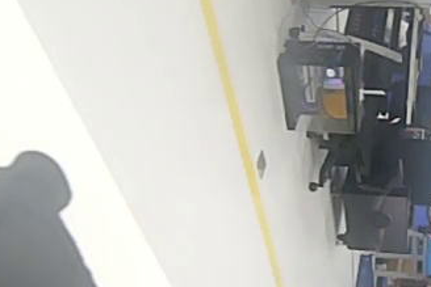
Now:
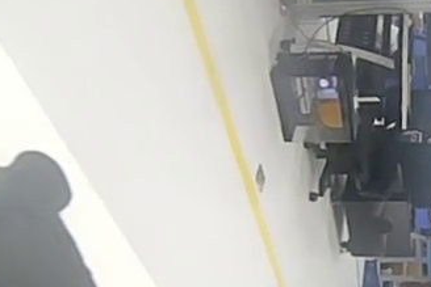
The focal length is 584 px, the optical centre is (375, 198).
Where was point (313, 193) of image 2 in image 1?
[313, 183]
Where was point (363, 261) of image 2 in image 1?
[358, 255]
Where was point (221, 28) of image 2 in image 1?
[231, 10]
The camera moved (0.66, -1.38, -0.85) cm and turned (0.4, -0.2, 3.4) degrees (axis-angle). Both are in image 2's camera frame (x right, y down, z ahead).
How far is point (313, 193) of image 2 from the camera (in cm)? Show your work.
In image 1: (313, 183)
Lens distortion: small
Without the rotation = (313, 183) rotated by (-0.4, 0.2, -3.4) degrees = (314, 191)
Disparity in y = 191 - 193 = -2 px, too small to triangulate
Depth by eye ≈ 418.2 cm
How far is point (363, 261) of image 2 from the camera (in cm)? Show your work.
In image 1: (358, 255)
Lens distortion: small
Without the rotation = (358, 255) rotated by (-0.4, 0.2, -3.4) degrees = (364, 260)
Disparity in x = 364 - 363 = 1 px, too small to triangulate
Depth by eye ≈ 680.2 cm
